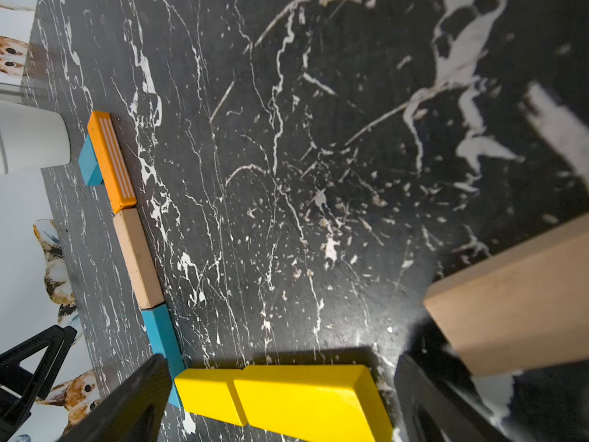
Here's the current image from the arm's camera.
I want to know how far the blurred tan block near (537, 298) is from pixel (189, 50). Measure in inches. about 7.5 inches
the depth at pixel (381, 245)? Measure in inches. about 3.9 inches
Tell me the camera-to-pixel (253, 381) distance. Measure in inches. about 5.6 inches
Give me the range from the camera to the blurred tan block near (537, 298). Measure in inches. about 2.5 inches
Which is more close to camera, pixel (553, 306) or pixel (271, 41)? pixel (553, 306)
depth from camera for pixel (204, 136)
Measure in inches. about 6.1 inches
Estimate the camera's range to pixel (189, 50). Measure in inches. about 5.9 inches
